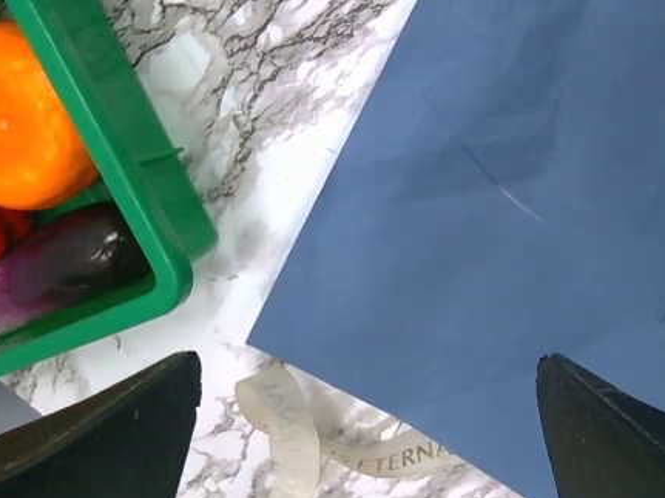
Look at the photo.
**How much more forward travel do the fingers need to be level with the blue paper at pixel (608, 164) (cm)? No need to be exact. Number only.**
12

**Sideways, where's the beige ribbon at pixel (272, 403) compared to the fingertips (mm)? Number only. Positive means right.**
-53

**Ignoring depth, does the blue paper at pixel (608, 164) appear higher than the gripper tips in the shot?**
Yes

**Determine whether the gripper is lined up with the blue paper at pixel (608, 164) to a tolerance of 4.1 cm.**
No

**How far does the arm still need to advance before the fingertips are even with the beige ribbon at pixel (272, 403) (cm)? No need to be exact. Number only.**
7

